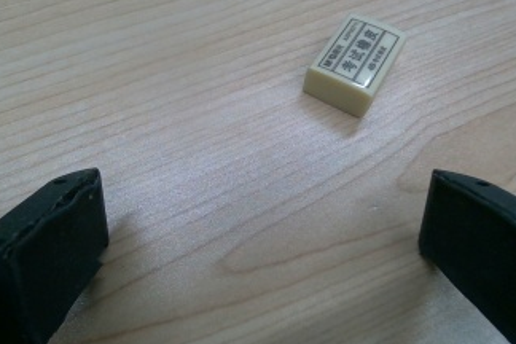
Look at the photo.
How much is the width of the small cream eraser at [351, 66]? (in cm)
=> 2.1 centimeters.
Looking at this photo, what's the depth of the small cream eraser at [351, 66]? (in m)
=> 0.112 meters.
